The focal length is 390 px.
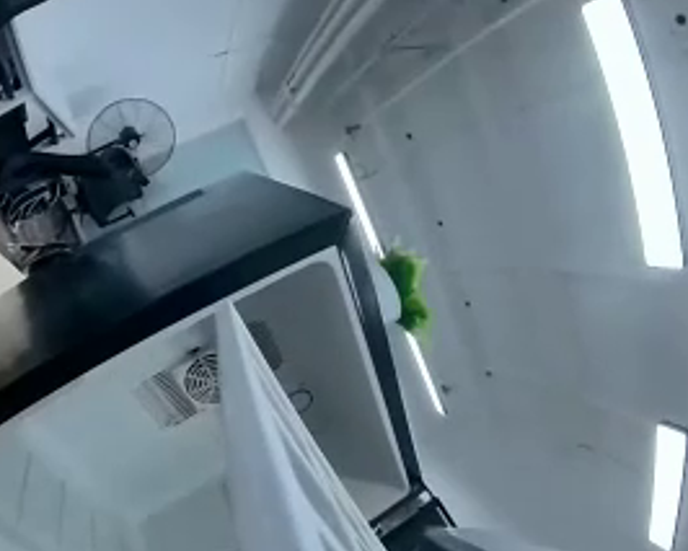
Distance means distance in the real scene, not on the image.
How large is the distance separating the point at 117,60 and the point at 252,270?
3.367 metres

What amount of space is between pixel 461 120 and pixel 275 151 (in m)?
2.348

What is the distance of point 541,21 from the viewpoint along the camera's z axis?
235.3 centimetres

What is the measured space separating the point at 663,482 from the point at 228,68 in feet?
16.134

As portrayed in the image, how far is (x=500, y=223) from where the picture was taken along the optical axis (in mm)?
3595

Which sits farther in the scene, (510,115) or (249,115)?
(249,115)

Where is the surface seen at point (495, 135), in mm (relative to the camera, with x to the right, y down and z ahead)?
(1274, -1238, 3208)

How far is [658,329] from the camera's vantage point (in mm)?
2385

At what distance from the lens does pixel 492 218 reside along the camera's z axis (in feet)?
12.030

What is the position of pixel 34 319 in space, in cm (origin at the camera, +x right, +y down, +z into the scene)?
(-27.6, 2.9, 30.2)

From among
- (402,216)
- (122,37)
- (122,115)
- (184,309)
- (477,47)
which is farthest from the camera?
(402,216)

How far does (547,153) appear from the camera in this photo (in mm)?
2809

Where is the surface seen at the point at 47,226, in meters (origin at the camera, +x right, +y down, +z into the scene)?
(-2.533, -0.502, 2.999)

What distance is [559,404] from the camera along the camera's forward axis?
12.149 ft

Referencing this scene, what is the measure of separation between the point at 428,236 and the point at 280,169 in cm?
200.1

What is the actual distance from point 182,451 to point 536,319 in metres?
3.793

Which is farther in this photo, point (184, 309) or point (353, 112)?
point (353, 112)

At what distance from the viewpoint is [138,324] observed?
0.253 metres

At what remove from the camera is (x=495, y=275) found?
3.973m

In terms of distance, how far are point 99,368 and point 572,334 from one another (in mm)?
3795

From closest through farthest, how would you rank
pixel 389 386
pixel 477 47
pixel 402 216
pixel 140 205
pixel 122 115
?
1. pixel 389 386
2. pixel 477 47
3. pixel 122 115
4. pixel 140 205
5. pixel 402 216

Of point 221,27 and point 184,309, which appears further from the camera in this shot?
point 221,27

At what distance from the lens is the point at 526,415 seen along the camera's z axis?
4.292 meters
